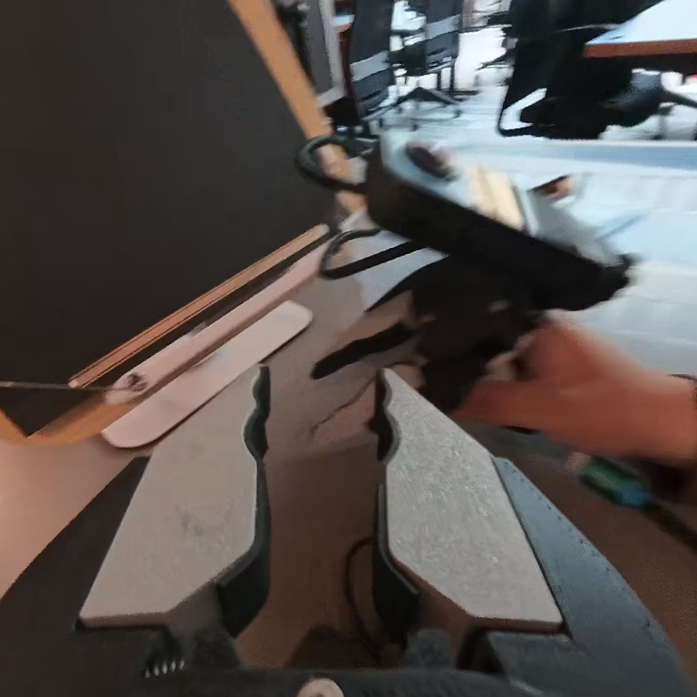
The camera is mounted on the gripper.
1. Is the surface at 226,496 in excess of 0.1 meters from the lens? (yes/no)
no
